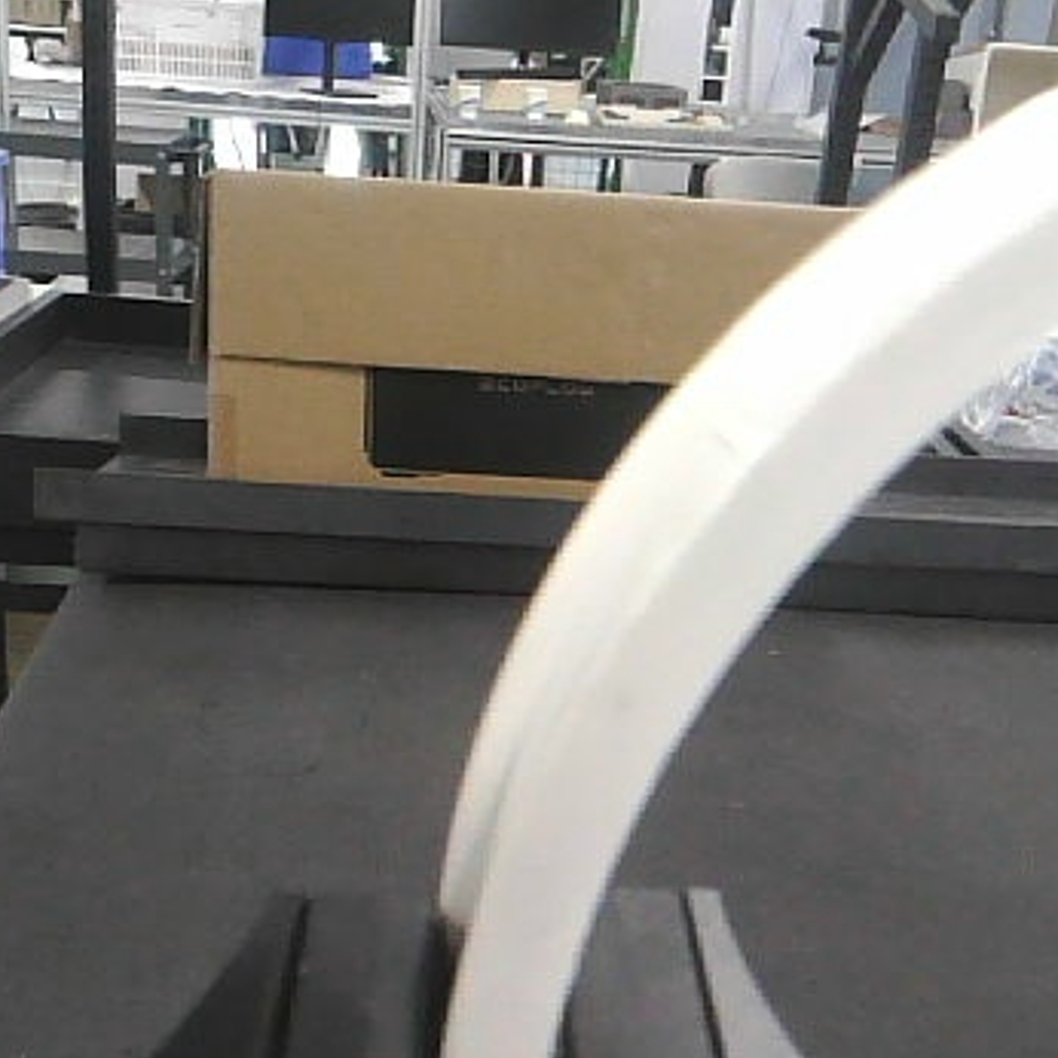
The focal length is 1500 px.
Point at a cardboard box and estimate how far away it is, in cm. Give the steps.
Pixel: (432, 337)
Endpoints: (514, 494), (532, 192)
Apparent size = √((532 − 514)² + (494 − 192)²) = 303 px
Real size ≈ 20.8 cm
Distance from the camera = focal length × real size ÷ apparent size = 1500 × 20.8 ÷ 303 = 103.0 cm
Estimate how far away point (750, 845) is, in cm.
79.8
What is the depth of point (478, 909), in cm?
8.7
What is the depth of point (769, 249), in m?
1.018
